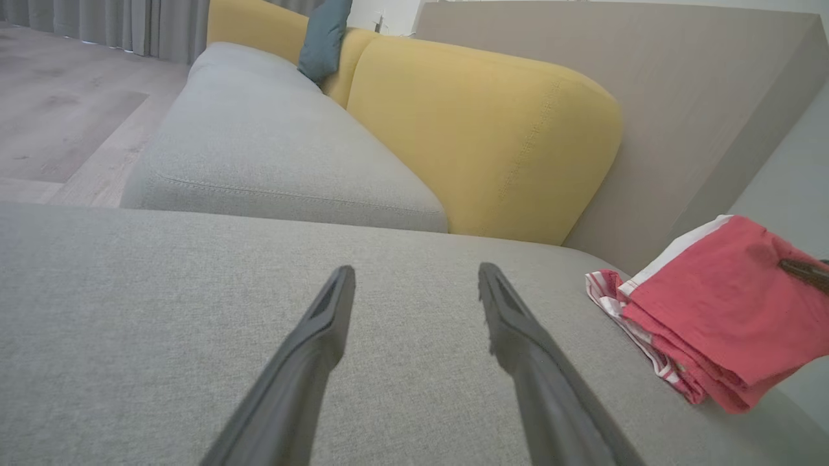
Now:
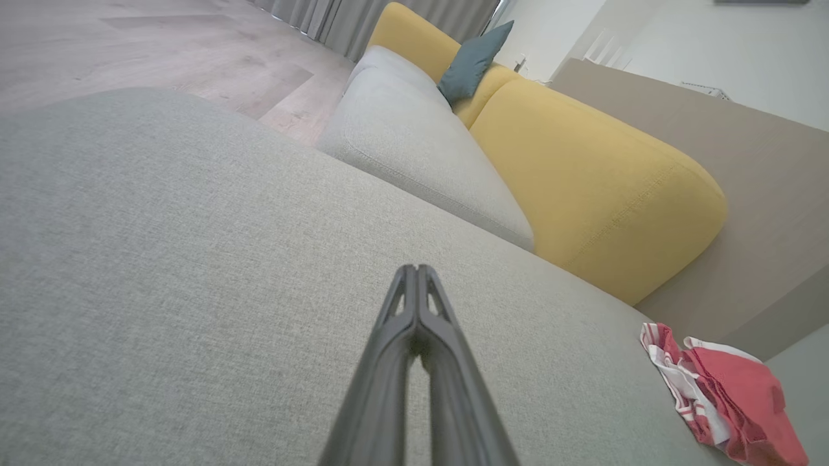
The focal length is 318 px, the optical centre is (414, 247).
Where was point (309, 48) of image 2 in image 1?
[139, 67]
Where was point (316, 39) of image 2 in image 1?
[146, 54]
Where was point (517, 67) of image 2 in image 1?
[377, 27]
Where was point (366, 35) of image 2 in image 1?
[203, 35]
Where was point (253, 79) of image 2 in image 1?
[62, 123]
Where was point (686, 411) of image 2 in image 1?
[668, 372]
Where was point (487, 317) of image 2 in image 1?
[375, 402]
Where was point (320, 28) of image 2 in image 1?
[147, 40]
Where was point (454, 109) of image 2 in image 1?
[324, 89]
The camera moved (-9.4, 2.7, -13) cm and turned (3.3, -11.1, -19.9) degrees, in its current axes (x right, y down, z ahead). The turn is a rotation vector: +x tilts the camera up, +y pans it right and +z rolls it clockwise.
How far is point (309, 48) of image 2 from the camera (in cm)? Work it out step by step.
In image 1: (139, 67)
Lens distortion: too large to triangulate
Depth by eye ≈ 264.9 cm
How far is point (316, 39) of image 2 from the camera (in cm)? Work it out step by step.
In image 1: (146, 54)
Lens distortion: too large to triangulate
Depth by eye ≈ 309.5 cm
